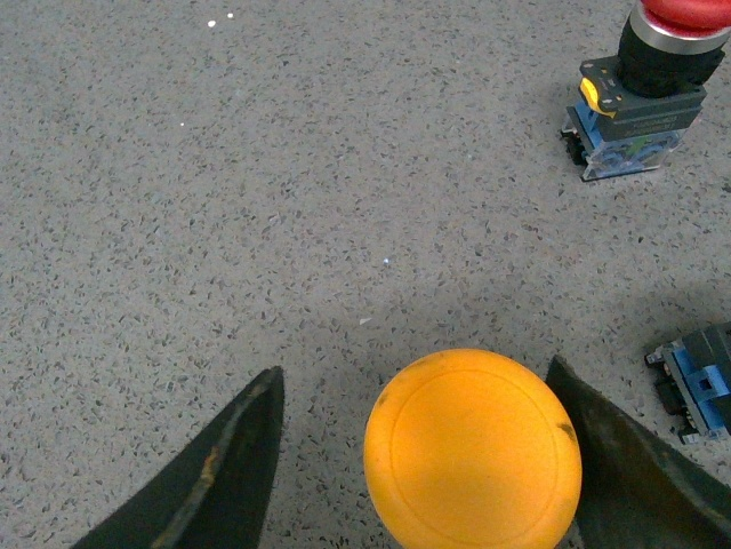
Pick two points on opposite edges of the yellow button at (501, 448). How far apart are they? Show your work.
True span ≈ 3.6 cm
Edges: (364, 448), (578, 448)
Span in pixels = 578 − 364 = 214 px
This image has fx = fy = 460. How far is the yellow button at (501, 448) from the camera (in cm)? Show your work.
Distance from the camera = focal length × true span / span in pixels = 460 × 3.6 / 214 = 7.7 cm
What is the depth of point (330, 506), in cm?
14.6
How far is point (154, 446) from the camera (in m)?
0.158
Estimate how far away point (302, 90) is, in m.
0.229
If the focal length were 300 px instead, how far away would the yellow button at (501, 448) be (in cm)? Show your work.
Distance from the camera = focal length × true span / span in pixels = 300 × 3.6 / 214 = 5.0 cm
